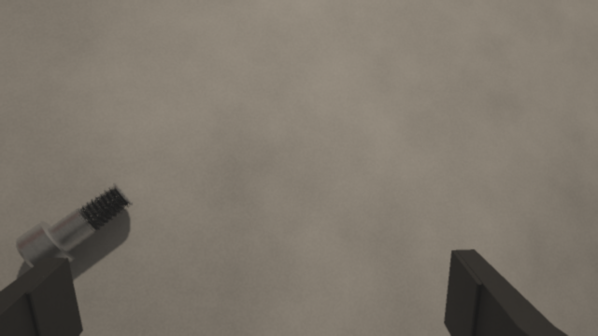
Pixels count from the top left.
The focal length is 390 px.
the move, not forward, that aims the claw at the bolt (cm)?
6.0 cm left; 0.8 cm up
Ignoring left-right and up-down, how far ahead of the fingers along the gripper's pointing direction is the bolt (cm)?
2.2 cm
